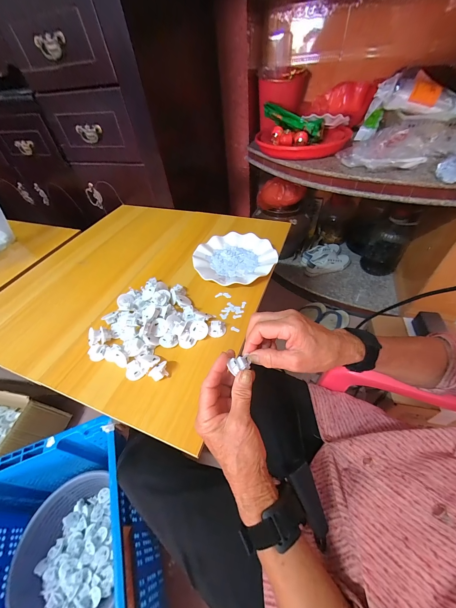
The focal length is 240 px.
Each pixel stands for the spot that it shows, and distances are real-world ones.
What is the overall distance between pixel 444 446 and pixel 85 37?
3.328ft

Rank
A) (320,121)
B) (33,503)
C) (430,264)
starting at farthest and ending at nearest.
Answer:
(430,264) → (320,121) → (33,503)

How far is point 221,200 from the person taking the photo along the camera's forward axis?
1325mm

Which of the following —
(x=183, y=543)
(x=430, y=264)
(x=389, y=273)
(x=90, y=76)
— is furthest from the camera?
(x=389, y=273)

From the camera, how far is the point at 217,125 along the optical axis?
40.71 inches

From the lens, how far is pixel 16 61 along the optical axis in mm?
623

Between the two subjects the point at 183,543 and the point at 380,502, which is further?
the point at 183,543

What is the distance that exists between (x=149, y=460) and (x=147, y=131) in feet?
2.562

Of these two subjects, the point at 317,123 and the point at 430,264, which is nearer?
the point at 317,123

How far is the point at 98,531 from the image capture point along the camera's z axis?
618mm

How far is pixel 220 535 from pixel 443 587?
256 millimetres

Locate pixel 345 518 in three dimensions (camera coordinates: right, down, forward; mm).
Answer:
(139, 253, 278)

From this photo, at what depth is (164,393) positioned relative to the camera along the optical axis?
357 mm

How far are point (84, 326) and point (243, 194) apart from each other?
3.520 ft

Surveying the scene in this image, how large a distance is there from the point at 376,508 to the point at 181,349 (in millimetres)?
322

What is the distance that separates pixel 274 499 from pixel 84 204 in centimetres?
113.0

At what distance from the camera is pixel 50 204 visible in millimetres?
1060

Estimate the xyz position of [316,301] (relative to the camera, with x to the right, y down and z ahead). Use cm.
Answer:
(43.9, -1.4, 116.1)

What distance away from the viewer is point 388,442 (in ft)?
1.002

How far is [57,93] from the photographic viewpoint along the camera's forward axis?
64.5 centimetres

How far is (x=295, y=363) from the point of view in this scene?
27.7cm

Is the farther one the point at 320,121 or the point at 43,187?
the point at 43,187

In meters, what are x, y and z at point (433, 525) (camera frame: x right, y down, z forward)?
(0.194, 0.208, 0.222)
